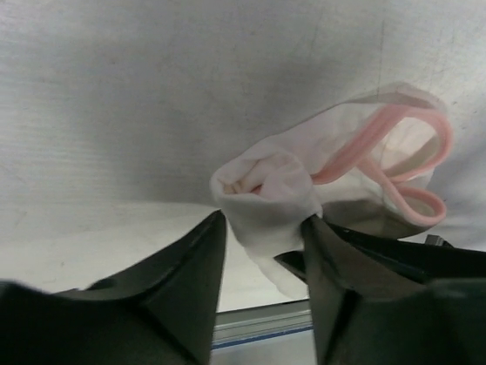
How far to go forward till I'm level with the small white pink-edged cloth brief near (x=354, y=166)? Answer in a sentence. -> Moving straight along its axis, the tool tip reaches the level of the small white pink-edged cloth brief near (x=354, y=166) after 0.018 m.
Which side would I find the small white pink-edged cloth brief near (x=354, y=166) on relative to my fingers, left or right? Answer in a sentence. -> Relative to my fingers, the small white pink-edged cloth brief near (x=354, y=166) is on my right.
